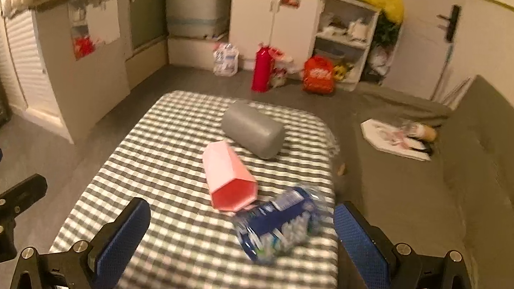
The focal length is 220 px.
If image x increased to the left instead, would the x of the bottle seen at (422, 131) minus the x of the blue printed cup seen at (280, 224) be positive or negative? negative
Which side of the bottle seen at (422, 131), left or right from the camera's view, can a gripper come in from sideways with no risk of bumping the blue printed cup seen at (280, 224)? right
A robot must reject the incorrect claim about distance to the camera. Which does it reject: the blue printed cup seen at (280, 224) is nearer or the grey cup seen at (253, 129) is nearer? the grey cup is nearer
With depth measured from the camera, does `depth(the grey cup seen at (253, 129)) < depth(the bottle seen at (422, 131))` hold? yes
